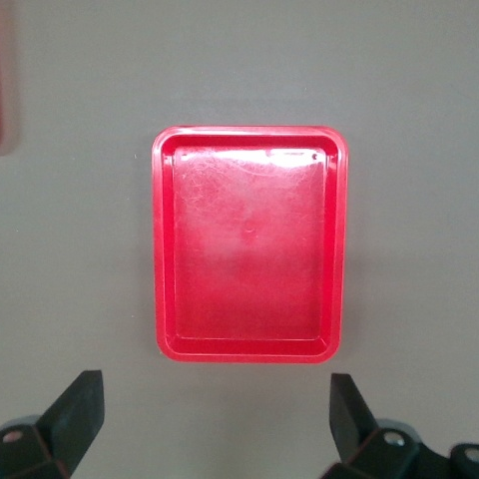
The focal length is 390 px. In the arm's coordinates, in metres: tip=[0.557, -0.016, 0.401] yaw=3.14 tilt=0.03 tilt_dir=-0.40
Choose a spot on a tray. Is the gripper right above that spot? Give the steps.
Tray: at (248, 244)
Where the gripper would land: (244, 253)
Offset right in the image ≈ 0.007 m
Offset up in the image ≈ 0.012 m
Image right, in the arm's axes = (cos(yaw), sin(yaw)) = (cos(3.14), sin(3.14)) = (-1.000, 0.002)
Image up, in the arm's axes = (-sin(yaw), cos(yaw)) = (-0.002, -1.000)
Move = offset right × image right + offset up × image up = 0.007 × (-1.000, 0.002) + 0.012 × (-0.002, -1.000) = (-0.007, -0.012) m
Goal = tip + move = (0.557, -0.016) + (-0.007, -0.012) = (0.550, -0.028) m
Length of the move = √((-0.007)² + (-0.012)²) = 0.014 m
Lined up (within 0.02 m)? 0.014 < 0.02, so yes
